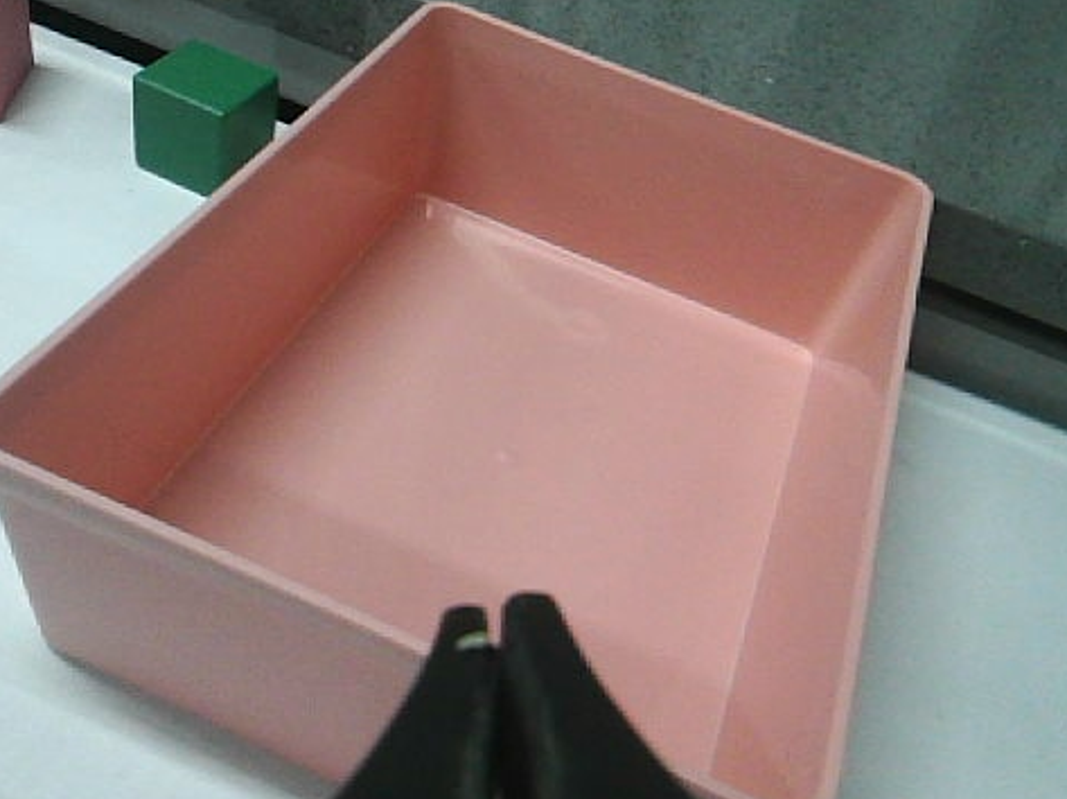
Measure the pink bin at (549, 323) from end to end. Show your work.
Real size ≈ 25.6 cm
Edge pixels: (53, 337), (884, 470)
Apparent size = √((884 - 53)² + (470 - 337)²) = 842 px
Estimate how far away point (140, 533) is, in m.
0.28
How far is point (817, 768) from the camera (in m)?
0.28
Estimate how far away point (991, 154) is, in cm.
53.8
